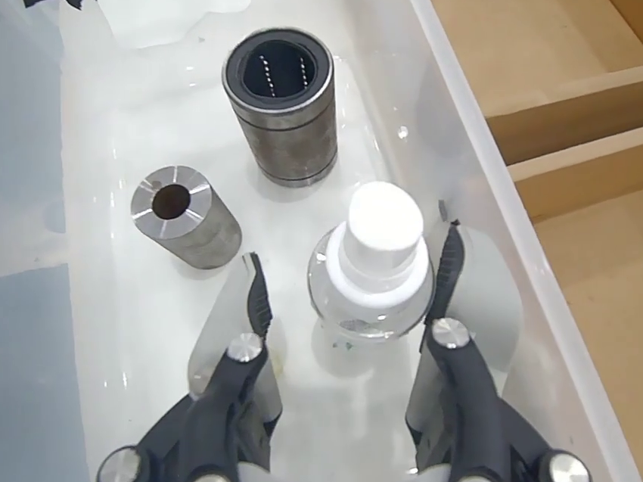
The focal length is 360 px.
Input: Width of the dark cylindrical bearing at [279, 76] please.
1: 4.6 cm
2: 7.4 cm
Output: 1: 4.6 cm
Input: How long is the dark cylindrical bearing at [279, 76] from one end to the other?
1: 8.0 cm
2: 4.8 cm
3: 13.4 cm
4: 22.3 cm
Output: 1: 8.0 cm
